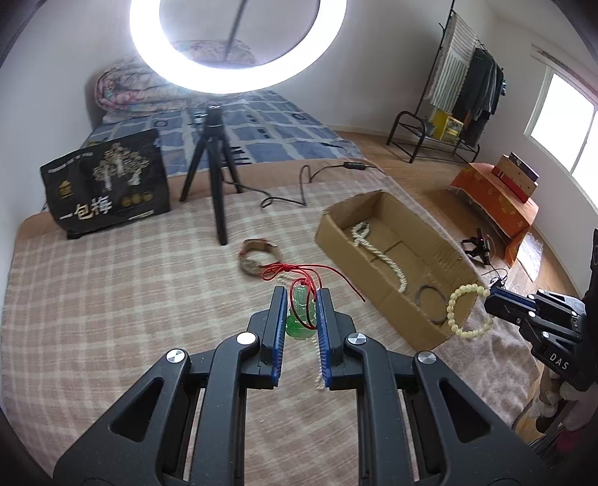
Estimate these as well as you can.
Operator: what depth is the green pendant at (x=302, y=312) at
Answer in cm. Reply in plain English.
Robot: The distance between the lens and the green pendant at (x=302, y=312) is 12.1 cm.
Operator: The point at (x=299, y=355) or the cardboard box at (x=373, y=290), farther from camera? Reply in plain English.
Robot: Between the point at (x=299, y=355) and the cardboard box at (x=373, y=290), the greater distance from the camera belongs to the cardboard box at (x=373, y=290).
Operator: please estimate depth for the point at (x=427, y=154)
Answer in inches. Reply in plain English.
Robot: The distance between the lens and the point at (x=427, y=154) is 78.6 in.
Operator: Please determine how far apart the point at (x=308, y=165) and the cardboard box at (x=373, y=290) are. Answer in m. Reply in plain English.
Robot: The distance separating the point at (x=308, y=165) and the cardboard box at (x=373, y=290) is roughly 0.372 m.
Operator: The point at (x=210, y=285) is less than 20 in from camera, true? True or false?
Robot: True
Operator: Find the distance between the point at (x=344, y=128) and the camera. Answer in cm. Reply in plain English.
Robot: The distance from the camera to the point at (x=344, y=128) is 184.9 cm.
